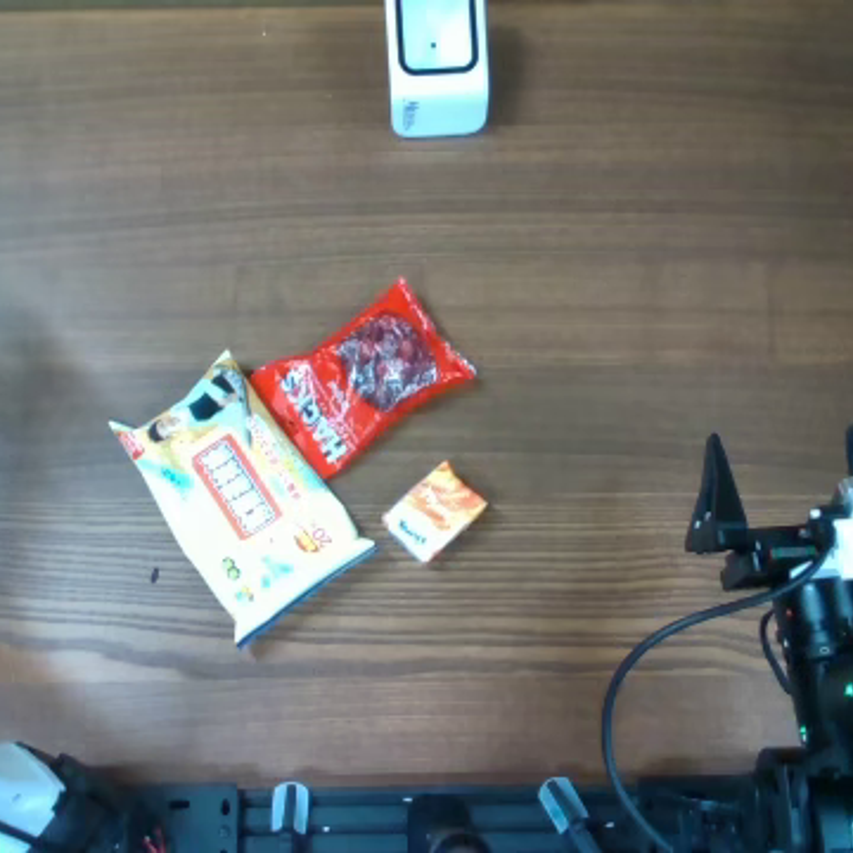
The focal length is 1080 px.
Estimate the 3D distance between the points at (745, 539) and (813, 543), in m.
0.041
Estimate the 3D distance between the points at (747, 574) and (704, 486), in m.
0.071
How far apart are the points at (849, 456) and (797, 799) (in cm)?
23.9
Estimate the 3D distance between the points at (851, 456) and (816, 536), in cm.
9.5
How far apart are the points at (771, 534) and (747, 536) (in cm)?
1.4
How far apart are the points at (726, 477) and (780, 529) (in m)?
0.048
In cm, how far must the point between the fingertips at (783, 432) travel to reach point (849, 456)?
5.1
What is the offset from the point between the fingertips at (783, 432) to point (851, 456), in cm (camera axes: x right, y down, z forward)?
4.8, 1.6, 0.3
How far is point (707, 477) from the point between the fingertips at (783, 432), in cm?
6.2
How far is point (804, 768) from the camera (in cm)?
64.7
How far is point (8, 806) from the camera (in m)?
0.634
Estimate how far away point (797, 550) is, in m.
0.676
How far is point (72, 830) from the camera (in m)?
0.687
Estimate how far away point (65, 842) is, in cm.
68.6
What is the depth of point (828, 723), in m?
0.653
